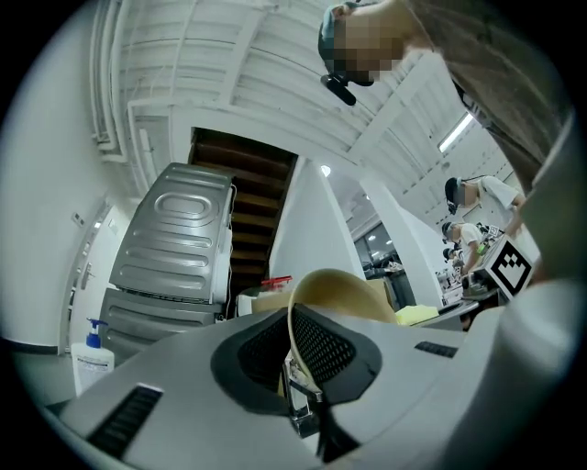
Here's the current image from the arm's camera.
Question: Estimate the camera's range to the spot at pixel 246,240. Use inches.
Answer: ~71.6 in

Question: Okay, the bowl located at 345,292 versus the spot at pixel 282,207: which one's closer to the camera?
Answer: the bowl located at 345,292

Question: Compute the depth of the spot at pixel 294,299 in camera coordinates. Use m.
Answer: ~0.110 m

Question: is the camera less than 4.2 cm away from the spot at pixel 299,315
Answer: no

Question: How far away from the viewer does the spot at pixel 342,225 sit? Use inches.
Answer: ~40.7 in

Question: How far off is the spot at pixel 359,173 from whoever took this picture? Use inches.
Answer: ~68.5 in

